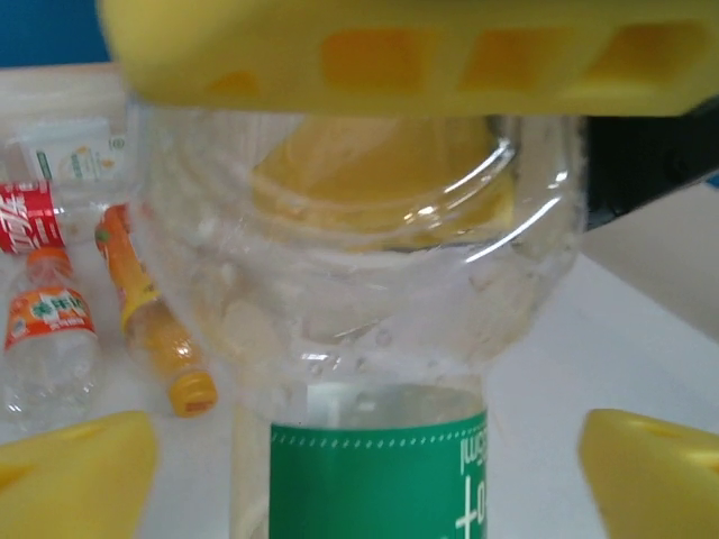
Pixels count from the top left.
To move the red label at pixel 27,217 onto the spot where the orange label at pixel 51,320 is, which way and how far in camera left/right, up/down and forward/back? right 7.4 centimeters, down 7.9 centimeters, back 7.6 centimeters
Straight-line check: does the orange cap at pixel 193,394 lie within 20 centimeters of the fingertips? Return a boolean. false
